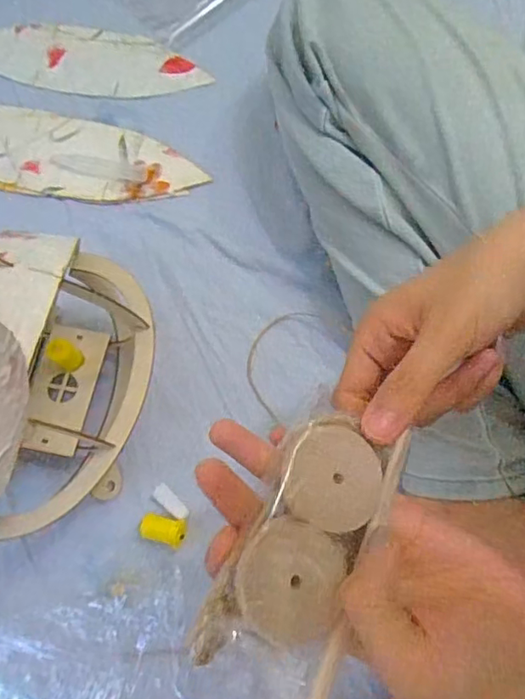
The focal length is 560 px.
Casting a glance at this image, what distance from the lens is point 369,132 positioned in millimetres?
395

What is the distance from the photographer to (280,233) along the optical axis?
513 mm

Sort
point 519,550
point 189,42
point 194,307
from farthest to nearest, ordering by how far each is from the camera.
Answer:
point 189,42, point 194,307, point 519,550

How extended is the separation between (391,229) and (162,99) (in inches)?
11.89

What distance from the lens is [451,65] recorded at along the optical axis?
38.3 centimetres

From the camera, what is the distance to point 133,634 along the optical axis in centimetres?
41.2

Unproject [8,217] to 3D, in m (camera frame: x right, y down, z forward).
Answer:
(-0.236, -0.123, 0.529)

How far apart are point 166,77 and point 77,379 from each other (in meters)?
0.33

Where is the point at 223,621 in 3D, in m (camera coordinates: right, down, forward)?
(-0.015, 0.104, 0.216)

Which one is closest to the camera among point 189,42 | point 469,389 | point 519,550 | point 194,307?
point 469,389

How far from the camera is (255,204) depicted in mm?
526

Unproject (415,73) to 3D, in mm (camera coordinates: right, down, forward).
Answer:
(106, -191, 383)

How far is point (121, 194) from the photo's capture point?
53.3 centimetres

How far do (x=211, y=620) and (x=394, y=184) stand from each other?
307 millimetres

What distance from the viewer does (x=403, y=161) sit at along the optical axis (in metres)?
0.39

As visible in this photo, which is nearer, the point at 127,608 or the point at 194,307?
the point at 127,608

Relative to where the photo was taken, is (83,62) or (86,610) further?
(83,62)

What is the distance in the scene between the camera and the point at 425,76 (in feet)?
1.25

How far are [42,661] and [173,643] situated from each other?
101 millimetres

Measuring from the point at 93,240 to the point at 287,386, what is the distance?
0.23 metres

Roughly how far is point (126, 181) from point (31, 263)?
0.23 meters

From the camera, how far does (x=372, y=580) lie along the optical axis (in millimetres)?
228

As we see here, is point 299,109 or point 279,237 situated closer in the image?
point 299,109
